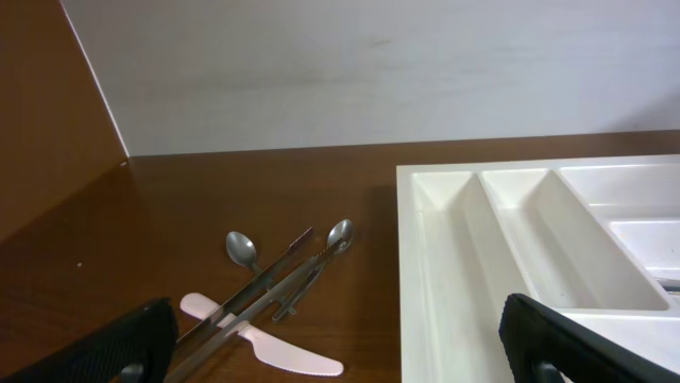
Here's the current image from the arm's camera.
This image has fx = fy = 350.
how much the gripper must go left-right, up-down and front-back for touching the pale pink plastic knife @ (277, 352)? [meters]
0.05 m to the left, 0.16 m down and 0.12 m forward.

